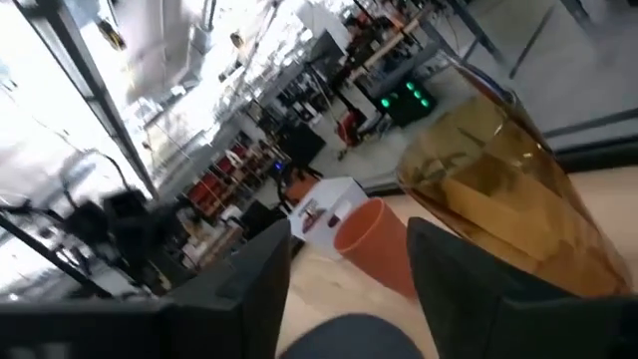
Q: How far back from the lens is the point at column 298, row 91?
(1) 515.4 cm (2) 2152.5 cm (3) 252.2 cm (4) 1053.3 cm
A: 1
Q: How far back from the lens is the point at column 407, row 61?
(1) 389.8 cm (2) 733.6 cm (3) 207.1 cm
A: 1
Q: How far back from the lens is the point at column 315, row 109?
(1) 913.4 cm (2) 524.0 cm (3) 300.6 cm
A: 2
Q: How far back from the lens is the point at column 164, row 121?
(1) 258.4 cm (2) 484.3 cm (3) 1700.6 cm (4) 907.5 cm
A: 2
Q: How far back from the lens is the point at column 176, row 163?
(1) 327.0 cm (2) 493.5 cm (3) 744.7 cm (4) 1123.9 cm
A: 2
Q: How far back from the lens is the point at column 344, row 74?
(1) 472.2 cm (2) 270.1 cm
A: 1
